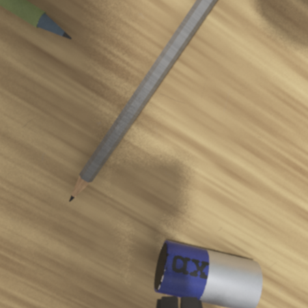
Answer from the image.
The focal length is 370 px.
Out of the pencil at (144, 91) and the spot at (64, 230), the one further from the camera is the spot at (64, 230).
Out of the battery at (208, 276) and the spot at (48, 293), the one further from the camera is the spot at (48, 293).
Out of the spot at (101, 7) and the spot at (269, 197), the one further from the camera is the spot at (269, 197).
